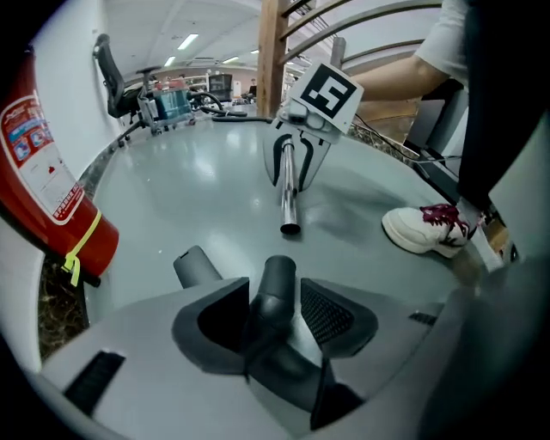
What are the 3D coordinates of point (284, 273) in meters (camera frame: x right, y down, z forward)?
(0.010, 0.060, 0.129)

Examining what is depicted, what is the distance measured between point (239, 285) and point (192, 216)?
20.6cm

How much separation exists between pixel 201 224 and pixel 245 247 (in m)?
0.096

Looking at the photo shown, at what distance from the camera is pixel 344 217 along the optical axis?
0.251 meters

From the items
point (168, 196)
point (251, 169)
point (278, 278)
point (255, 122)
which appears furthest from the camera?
point (255, 122)

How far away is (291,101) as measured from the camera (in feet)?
0.456

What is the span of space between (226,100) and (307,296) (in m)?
3.708

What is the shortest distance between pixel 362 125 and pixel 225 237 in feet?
3.519

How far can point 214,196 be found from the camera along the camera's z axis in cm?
26.9

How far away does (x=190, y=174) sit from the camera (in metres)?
0.326

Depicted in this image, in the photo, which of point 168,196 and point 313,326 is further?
point 168,196

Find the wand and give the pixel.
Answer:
(288, 197)

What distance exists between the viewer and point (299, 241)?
0.685ft

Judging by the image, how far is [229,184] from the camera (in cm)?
30.1

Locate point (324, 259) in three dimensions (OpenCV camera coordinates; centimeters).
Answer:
(7.7, 6.6, 18.9)

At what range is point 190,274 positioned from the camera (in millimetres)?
136

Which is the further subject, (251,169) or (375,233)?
(251,169)

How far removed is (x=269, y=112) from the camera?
3.022 ft
